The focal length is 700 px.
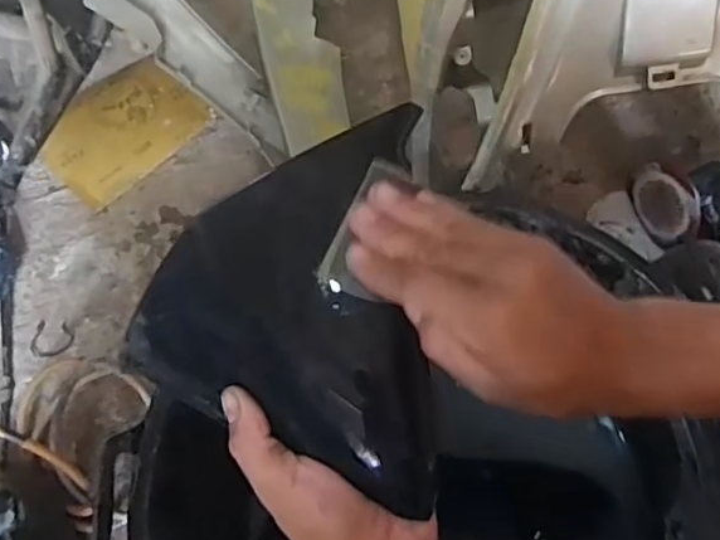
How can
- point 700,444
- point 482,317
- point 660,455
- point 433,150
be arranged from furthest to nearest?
point 433,150 > point 660,455 > point 700,444 > point 482,317

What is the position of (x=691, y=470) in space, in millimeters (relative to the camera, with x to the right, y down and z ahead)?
(261, 158, 533)

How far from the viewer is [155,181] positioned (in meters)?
0.854

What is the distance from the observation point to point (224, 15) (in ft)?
3.053

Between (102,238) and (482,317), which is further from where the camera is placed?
(102,238)

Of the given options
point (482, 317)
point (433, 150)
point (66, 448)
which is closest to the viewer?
point (482, 317)

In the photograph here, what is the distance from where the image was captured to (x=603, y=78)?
529 millimetres

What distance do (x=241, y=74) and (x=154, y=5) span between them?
0.381 ft

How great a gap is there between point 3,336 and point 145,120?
0.963ft

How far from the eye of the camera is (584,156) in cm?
79.5

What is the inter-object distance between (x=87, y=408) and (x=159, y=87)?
0.396 meters

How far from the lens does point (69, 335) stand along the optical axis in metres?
0.793

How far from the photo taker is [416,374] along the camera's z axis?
34.4 cm

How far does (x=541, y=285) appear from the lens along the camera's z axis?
0.300m

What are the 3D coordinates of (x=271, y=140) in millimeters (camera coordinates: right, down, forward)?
(-98, -145, 794)

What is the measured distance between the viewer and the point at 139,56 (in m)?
0.929

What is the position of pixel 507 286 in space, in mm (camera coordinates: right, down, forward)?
(65, 7, 302)

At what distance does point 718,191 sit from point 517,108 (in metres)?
0.300

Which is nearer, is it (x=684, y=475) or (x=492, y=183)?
(x=684, y=475)

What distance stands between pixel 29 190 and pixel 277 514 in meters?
0.658

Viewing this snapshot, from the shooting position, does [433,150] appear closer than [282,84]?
Yes

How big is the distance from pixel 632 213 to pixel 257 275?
21.27 inches

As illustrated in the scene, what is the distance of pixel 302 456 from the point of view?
35.6 cm
